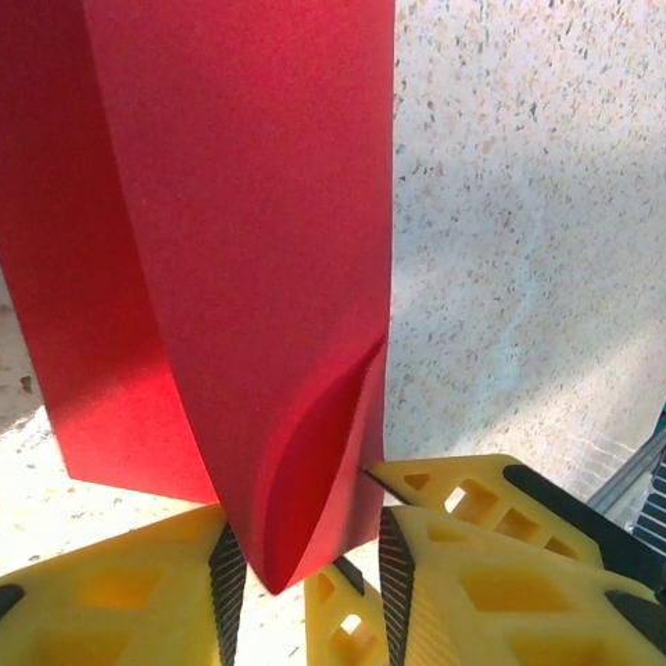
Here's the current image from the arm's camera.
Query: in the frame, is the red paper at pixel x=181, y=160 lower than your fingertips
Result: no
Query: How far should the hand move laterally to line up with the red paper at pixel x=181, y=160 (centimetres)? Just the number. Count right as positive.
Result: -2.4
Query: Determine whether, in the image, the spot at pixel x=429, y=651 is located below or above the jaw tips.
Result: below
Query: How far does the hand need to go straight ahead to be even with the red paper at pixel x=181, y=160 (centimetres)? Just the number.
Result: 3.0
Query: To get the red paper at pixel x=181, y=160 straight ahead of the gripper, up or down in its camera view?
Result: up
